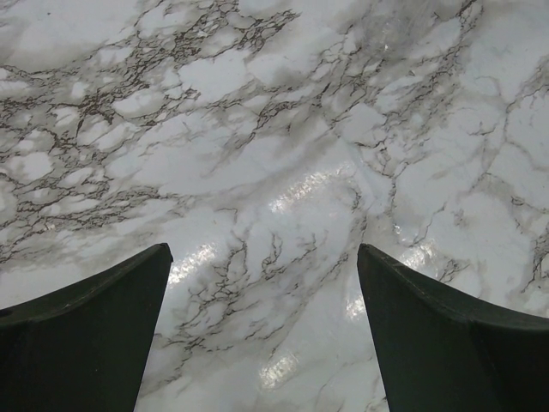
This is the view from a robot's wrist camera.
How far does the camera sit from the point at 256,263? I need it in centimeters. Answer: approximately 25.9 centimeters
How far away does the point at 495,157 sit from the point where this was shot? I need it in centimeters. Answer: approximately 30.7 centimeters
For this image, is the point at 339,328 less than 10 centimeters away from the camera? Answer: no
